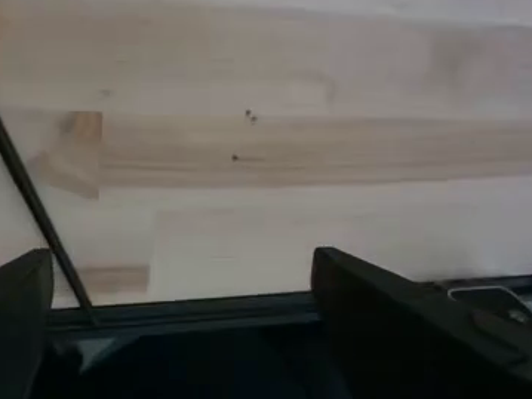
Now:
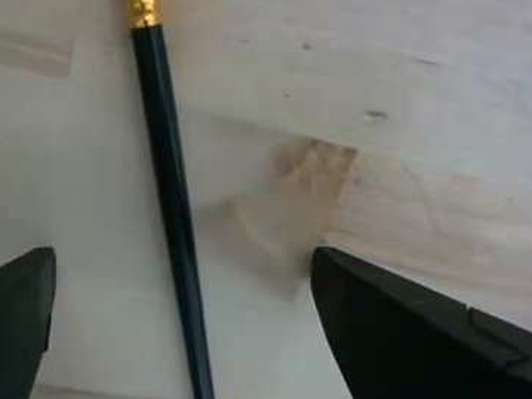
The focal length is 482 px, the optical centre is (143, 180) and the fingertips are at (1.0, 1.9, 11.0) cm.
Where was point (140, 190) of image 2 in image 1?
out of view
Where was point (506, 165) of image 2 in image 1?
[186, 104]
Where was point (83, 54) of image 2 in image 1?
out of view
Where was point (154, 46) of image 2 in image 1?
out of view
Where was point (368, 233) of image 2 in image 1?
[126, 154]
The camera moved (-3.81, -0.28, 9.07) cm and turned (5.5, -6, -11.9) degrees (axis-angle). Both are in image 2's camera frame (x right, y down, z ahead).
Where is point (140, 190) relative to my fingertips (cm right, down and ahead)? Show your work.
In image 1: out of view, so can't triangulate
Depth ≈ 10.6 cm
Right of the camera = (x - centre x) × depth / focal length = (140 - 143) × 10.6 / 482 = -0.1 cm
Down from the camera = (y - centre y) × depth / focal length = (190 - 180) × 10.6 / 482 = 0.2 cm
From the fingertips = (right, down, depth) - fingertips = (-0.1, 0.2, 10.6) - (1.0, 1.9, 11.0) = (-1.1, -1.7, -0.4) cm
Between the fingers? maybe
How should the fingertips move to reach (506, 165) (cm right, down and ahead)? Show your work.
In image 1: (186, 104)
Lens distortion: small
Without the rotation = (186, 104) rotated by (-5.5, 6, 11.9) degrees = (247, 165)
Parallax in x = 247 - 506 = -259 px
Pixels from centre = 247 - 143 = 104 px
Depth = (focal length × move right - pixels from centre × move ahead) / parallax = (482 × (-3.81) - 104 × 9.07) / (-259) = (-1836.42 - 943.28) / (-259) = -2779.7 / (-259) = 10.7 cm
Right of the camera = (x - centre x) × depth / focal length = (506 - 143) × 10.7 / 482 = 8.1 cm
Down from the camera = (y - centre y) × depth / focal length = (165 - 180) × 10.7 / 482 = -0.3 cm
From the fingertips = (right, down, depth) - fingertips = (8.1, -0.3, 10.7) - (1.0, 1.9, 11.0) = (7.1, -2.2, -0.3) cm
Between the fingers? no
